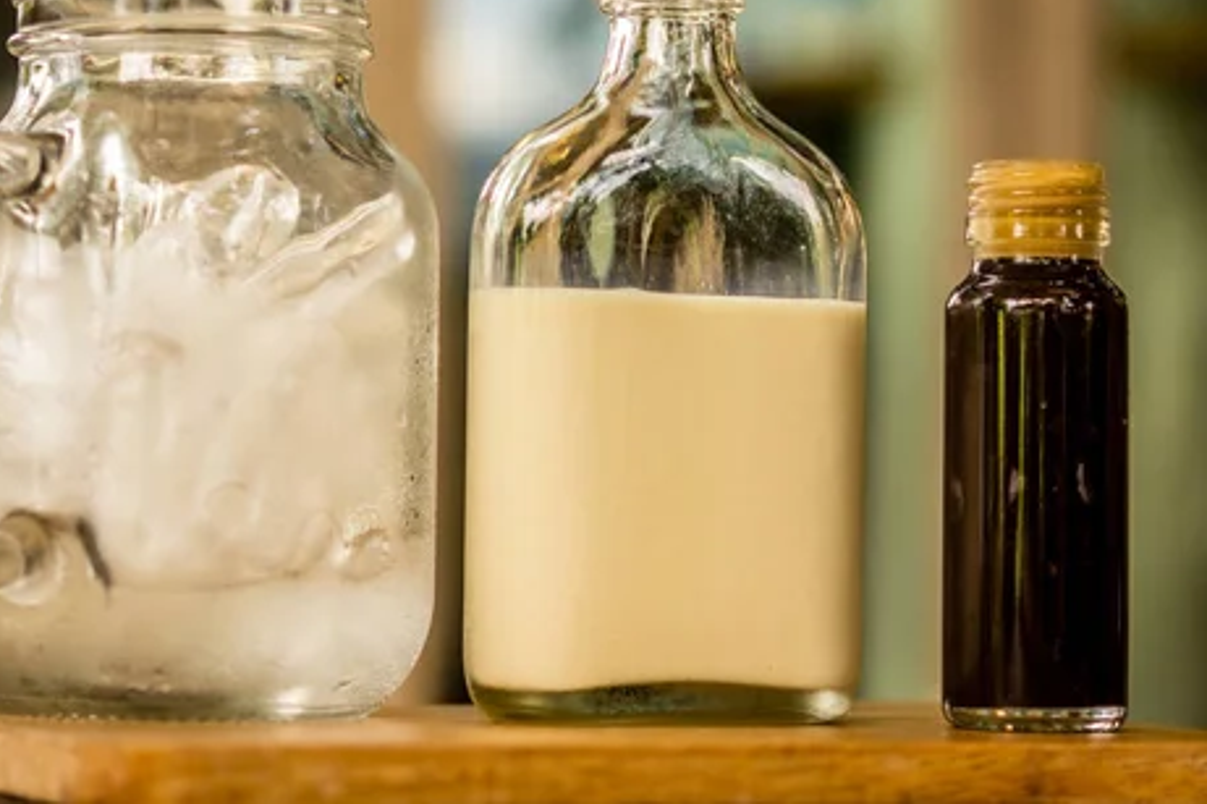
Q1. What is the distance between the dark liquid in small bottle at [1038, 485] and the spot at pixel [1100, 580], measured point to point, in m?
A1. I'd say 0.020 m.

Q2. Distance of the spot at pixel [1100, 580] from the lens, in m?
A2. Approximately 0.734 m.

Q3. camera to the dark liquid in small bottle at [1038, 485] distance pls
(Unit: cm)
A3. 73.4 cm, roughly.

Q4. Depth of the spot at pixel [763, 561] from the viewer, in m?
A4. Around 0.719 m.

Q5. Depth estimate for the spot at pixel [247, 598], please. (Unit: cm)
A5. Its depth is about 68.8 cm.

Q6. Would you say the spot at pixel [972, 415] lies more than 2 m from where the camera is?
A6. No

